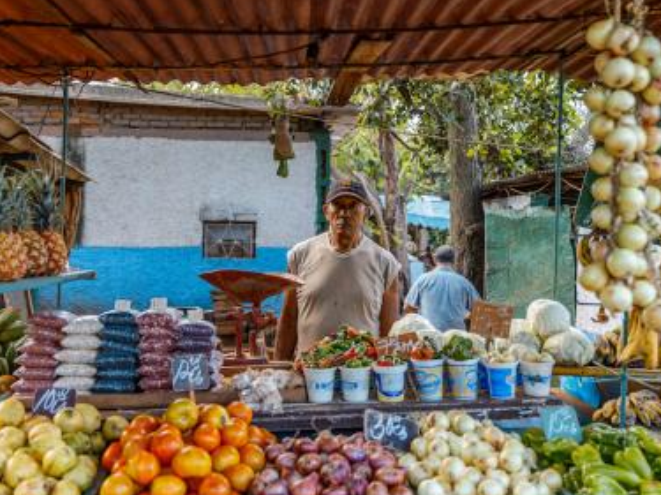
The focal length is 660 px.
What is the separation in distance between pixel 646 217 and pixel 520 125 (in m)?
8.89

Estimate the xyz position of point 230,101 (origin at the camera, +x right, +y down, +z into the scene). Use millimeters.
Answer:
(-1519, -2209, 9879)

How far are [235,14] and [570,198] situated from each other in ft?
32.8

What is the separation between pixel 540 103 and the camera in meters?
10.2

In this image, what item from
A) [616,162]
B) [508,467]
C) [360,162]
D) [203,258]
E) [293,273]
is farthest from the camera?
[360,162]

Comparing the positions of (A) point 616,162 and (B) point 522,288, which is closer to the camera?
(A) point 616,162

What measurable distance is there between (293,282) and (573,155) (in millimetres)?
11285

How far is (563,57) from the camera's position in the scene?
4427 mm

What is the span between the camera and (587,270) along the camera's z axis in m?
2.46

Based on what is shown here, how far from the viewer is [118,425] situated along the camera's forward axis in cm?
311

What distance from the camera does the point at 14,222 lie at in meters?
4.37

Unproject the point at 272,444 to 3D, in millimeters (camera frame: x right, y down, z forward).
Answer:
(-262, 878, 2994)

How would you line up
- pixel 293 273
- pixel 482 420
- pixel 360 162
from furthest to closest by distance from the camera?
pixel 360 162
pixel 293 273
pixel 482 420

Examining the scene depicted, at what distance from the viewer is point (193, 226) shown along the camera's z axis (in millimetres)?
10614

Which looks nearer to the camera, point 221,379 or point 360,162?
point 221,379

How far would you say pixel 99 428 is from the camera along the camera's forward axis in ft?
10.3

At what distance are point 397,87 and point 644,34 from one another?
300 inches

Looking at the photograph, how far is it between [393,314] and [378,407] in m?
1.97

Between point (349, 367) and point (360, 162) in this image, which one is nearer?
point (349, 367)

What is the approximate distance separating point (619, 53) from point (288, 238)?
28.0 feet

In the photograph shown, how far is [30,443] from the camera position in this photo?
9.24ft

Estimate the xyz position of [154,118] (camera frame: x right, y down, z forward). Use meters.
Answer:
(-2.81, -2.05, 10.39)

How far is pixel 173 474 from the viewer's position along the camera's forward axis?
2.73 metres
